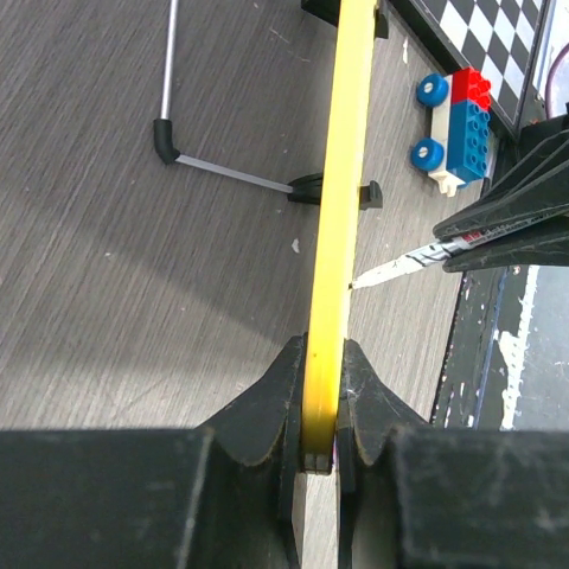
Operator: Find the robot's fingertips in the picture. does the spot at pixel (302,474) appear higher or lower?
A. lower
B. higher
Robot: A
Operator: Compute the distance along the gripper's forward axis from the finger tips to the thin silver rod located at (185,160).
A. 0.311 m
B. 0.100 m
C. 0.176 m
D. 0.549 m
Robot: C
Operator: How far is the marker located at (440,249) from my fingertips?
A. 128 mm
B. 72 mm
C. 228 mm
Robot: A
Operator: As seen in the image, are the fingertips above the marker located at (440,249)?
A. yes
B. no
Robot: B
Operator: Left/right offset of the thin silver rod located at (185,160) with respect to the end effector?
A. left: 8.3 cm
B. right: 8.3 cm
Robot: A
